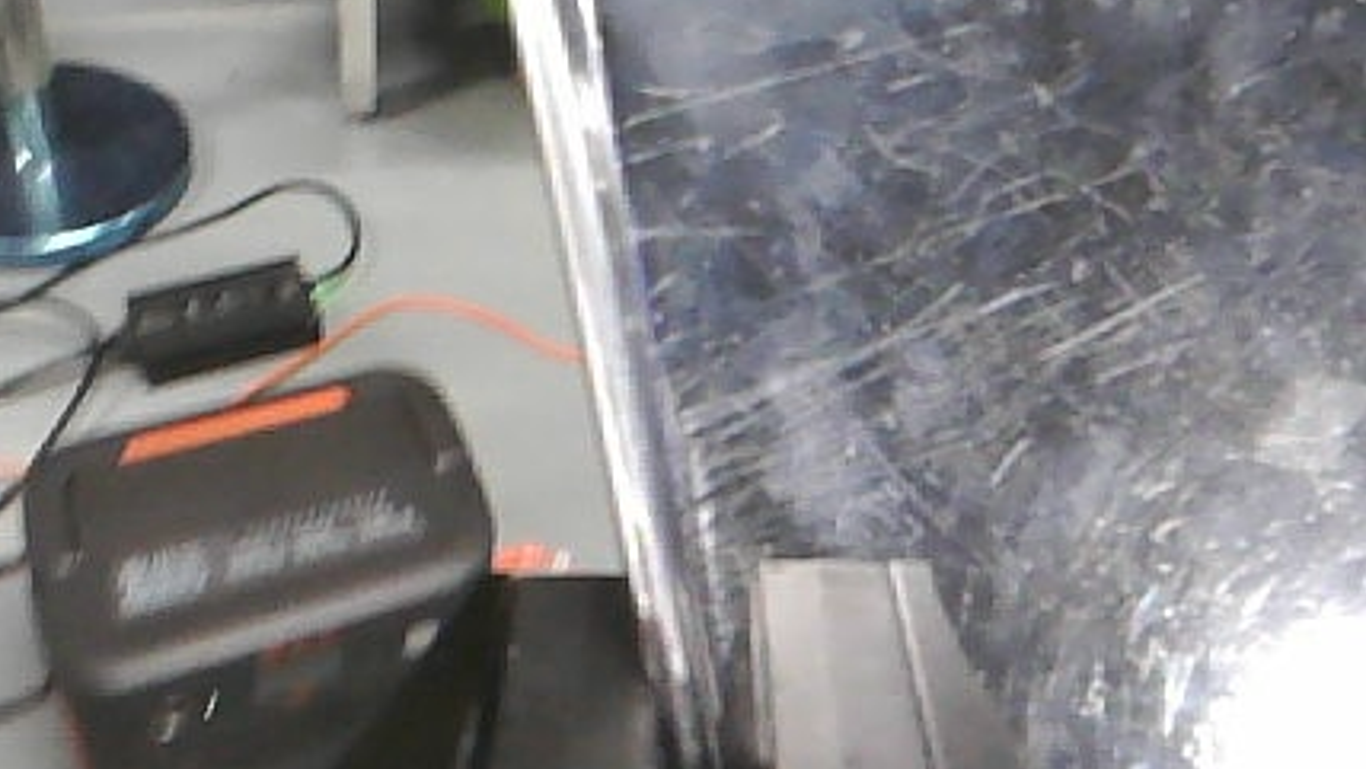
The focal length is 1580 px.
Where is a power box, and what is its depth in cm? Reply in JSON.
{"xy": [260, 591], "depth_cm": 118.0}
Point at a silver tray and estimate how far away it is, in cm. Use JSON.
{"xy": [1125, 161], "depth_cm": 18.4}
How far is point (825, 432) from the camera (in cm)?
16.1
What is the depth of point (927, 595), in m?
0.107
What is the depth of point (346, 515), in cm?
122.3
